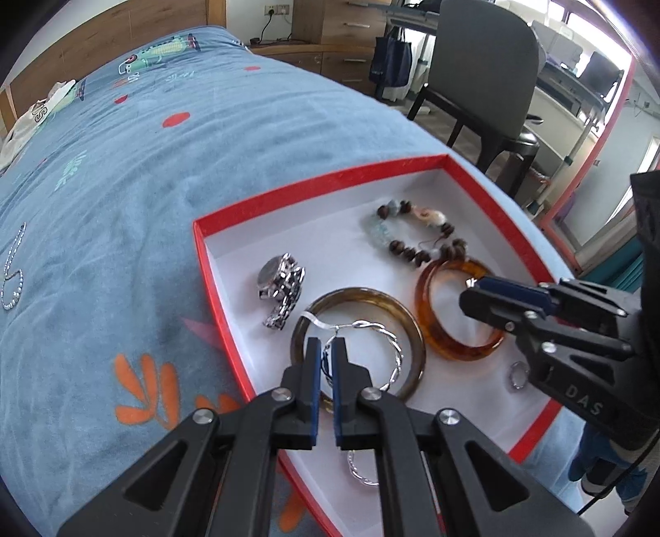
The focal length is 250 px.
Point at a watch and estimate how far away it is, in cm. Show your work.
Pixel: (280, 278)
Edge pixels: (267, 327), (287, 253)
Size in the image = sqrt((287 - 267)^2 + (327 - 253)^2) = 77 px
True size: about 4.5 cm
Depth = focal length * true size / size in the image = 250 * 4.5 / 77 = 14.6 cm
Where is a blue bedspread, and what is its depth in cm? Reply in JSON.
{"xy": [223, 129], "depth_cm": 23.5}
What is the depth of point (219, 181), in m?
0.191
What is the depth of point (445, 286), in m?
0.161
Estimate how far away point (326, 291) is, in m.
0.152
